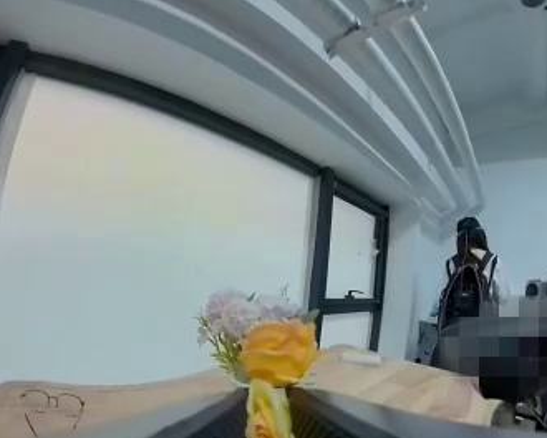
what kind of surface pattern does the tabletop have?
The tabletop has a light wood-grain look.
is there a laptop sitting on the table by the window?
No, there's no laptop in view on the table.
how about pixel (430, 188), is it farther than 150 inches from the camera
No.
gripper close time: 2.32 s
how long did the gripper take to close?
2.32 s
Find the distance between the yellow blooms at (267, 413) and the camera. Use inches. Tell me briefly.
Maybe 3.4 inches.
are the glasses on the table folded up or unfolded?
unfolded
